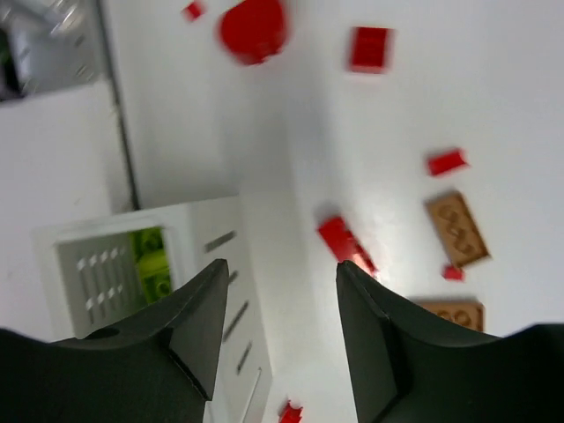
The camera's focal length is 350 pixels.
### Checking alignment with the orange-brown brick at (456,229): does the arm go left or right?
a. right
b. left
a

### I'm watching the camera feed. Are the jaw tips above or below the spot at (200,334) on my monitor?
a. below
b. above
b

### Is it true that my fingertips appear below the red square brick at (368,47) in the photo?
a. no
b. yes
b

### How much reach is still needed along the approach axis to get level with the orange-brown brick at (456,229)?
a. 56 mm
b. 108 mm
b

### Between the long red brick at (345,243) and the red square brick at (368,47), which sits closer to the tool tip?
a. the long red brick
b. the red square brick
a

